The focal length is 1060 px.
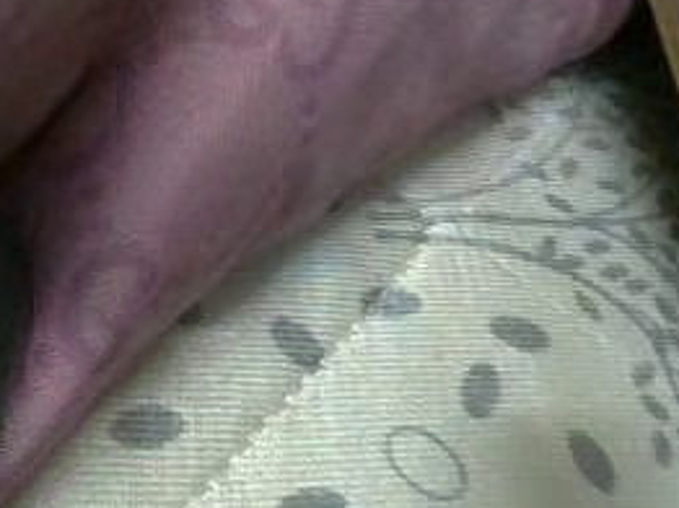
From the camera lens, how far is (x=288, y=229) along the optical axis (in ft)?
0.397

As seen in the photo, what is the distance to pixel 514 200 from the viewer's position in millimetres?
150

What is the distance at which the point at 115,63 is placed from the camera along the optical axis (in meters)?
0.097

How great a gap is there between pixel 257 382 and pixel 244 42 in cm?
4.0

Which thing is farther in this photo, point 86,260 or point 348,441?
point 348,441

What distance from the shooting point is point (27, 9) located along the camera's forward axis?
0.076 meters

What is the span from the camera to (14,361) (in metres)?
0.096

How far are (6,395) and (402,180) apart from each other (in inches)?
2.68

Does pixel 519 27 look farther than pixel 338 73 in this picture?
Yes

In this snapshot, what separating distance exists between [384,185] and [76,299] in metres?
0.057

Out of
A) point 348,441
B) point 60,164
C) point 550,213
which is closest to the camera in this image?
point 60,164

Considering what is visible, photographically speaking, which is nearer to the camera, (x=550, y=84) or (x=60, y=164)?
(x=60, y=164)

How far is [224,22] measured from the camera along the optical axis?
0.325 feet

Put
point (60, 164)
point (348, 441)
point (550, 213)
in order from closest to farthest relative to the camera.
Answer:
point (60, 164)
point (348, 441)
point (550, 213)

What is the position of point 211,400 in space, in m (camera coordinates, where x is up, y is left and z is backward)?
(-0.016, 0.014, -0.117)

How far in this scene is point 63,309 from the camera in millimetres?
99

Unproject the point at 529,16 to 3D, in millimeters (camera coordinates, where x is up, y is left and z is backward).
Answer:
(32, -26, -141)

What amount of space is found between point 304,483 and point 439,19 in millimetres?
54

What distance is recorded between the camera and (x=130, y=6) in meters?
0.093

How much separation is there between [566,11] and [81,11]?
85mm

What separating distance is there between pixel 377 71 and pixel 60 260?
40mm

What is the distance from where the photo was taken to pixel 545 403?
134mm

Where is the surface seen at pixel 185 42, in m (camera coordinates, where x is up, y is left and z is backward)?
(0.020, 0.015, -0.098)
